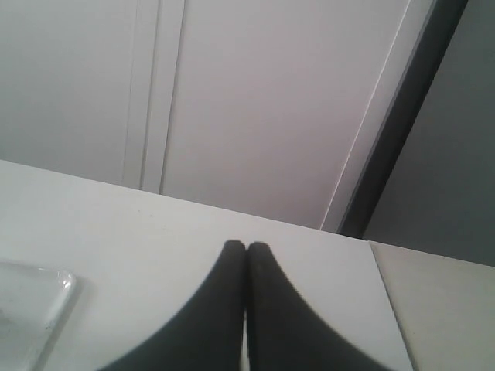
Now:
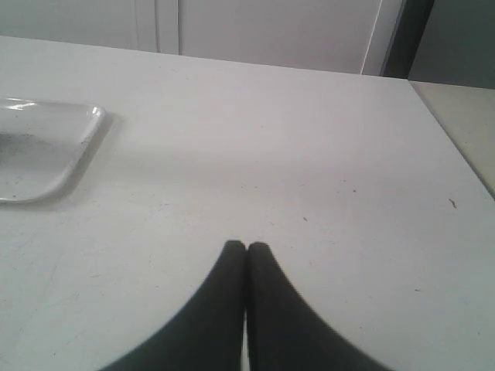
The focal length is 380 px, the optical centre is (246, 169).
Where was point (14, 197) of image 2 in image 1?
out of view
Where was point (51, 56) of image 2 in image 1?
[34, 193]
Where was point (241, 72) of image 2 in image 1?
[215, 221]
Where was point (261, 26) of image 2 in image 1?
[243, 144]
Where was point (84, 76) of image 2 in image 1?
[63, 223]
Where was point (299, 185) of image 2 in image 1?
out of view
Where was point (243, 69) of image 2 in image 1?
[217, 216]
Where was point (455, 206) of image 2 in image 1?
out of view
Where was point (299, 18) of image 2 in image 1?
[278, 142]
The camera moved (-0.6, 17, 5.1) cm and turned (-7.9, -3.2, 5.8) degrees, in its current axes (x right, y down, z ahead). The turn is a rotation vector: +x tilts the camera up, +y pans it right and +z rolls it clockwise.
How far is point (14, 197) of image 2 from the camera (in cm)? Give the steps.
In image 1: out of view, so can't triangulate
Depth ≈ 35.4 cm
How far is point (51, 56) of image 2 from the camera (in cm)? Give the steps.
In image 1: (34, 193)
Lens distortion: small
With the camera's turn undone = (34, 193) rotated by (7.9, 3.2, -5.8) degrees = (62, 160)
Shift in y = 160 − 56 = 104 px
Pixels from centre = 160 − 169 = -9 px
Depth = (focal length × move down − pixels from centre × move ahead) / shift = (380 × 17 − (-9) × 5.1) / 104 = (6460 − (-45.9)) / 104 = 6505.9 / 104 = 62.6 cm
